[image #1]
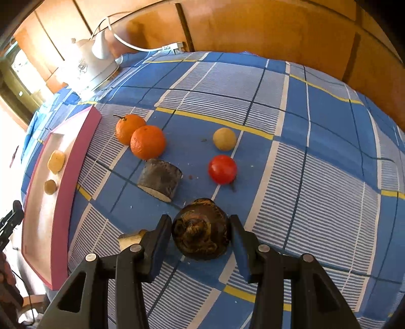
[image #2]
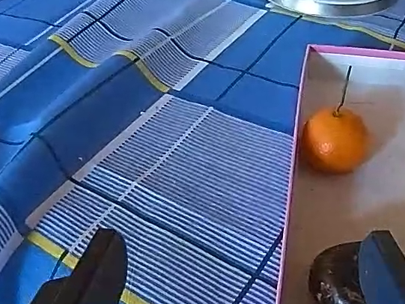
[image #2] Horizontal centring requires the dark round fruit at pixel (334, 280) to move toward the left.
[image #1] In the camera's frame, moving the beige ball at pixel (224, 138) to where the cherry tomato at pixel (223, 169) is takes 5 mm left, 31 mm down and 17 mm back.
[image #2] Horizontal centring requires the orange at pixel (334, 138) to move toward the left.
